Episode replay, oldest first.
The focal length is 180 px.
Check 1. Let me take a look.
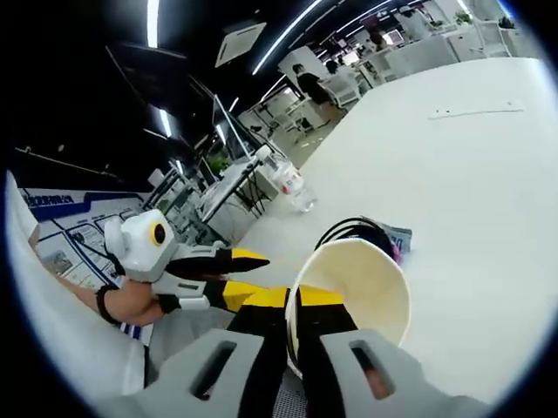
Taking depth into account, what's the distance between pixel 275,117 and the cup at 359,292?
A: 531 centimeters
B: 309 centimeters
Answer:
A
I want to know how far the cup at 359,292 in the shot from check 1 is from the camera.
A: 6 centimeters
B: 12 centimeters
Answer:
B
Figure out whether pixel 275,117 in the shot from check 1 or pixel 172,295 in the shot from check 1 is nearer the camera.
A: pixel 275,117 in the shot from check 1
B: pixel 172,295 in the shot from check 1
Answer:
B
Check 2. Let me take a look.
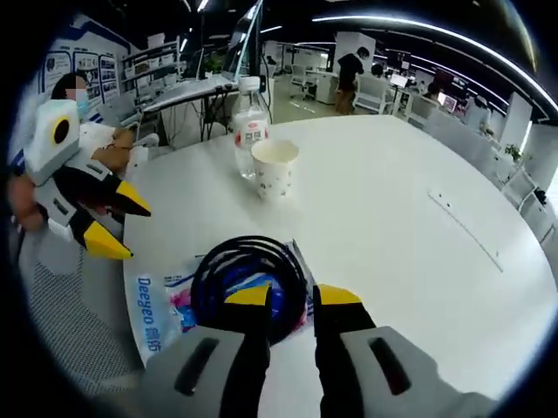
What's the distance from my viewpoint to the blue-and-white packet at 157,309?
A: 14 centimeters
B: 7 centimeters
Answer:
A
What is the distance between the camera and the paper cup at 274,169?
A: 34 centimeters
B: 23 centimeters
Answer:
B
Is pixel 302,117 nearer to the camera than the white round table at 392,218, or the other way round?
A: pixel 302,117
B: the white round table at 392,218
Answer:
B
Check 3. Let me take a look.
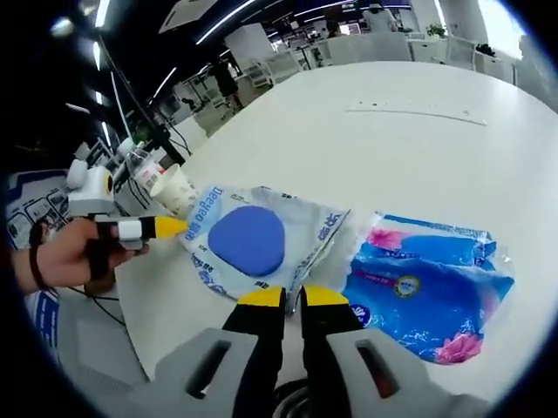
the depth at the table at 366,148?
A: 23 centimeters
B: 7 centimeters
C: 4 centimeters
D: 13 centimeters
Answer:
A
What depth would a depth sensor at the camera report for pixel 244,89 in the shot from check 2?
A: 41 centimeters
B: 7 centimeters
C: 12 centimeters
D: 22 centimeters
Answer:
D
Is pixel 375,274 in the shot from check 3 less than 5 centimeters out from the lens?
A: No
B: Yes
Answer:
A
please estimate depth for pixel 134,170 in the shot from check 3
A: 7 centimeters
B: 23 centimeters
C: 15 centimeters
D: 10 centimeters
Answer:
B
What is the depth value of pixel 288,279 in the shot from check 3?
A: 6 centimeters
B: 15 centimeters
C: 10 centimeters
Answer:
B
